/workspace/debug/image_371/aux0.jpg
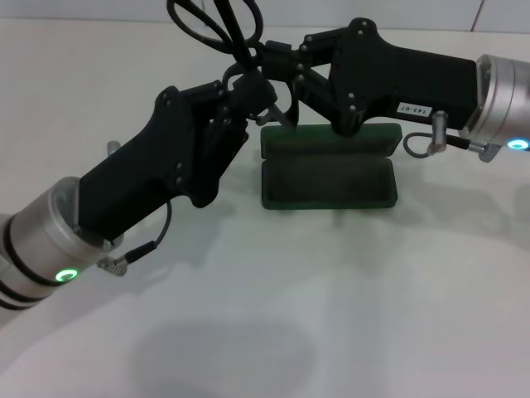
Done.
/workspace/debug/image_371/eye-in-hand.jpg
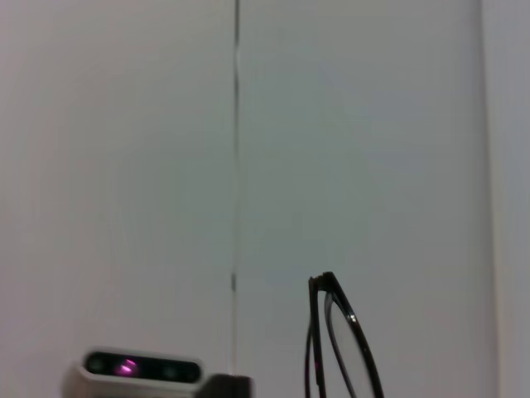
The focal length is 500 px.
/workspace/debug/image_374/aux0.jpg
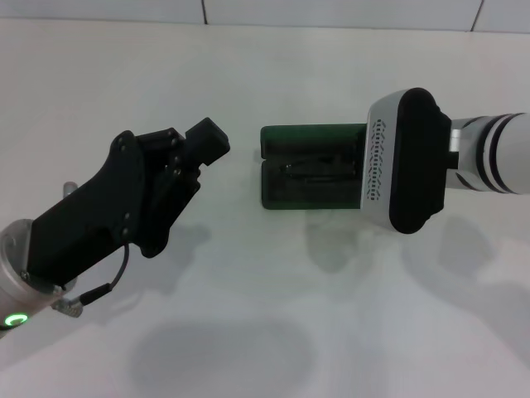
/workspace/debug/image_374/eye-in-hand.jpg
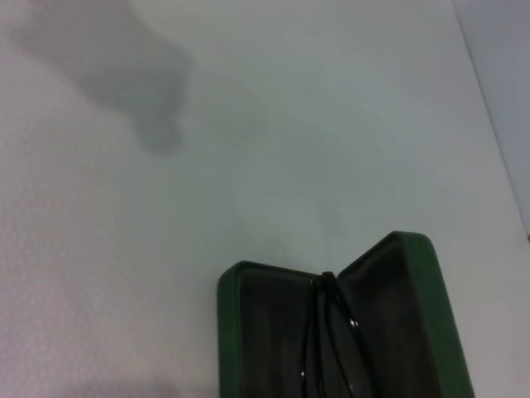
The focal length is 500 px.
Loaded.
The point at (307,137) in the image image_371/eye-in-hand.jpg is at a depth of 79.2 cm.
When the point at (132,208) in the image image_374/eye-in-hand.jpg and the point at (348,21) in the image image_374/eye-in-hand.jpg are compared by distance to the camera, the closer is the point at (132,208) in the image image_374/eye-in-hand.jpg.
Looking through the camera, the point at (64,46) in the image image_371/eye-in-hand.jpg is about 77.4 cm away.
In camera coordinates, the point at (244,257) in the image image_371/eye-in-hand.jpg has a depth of 75.3 cm.
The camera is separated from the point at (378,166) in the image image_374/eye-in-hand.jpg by 36.8 cm.
